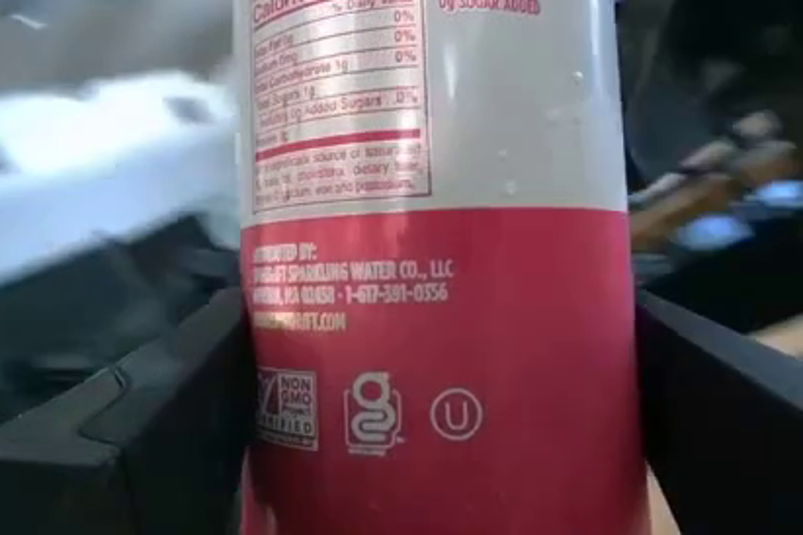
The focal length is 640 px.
how far is the can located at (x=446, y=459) off the gripper centerline, left or right? -> 0.004 meters left.
What's the depth to the can? -> 0.076 meters.
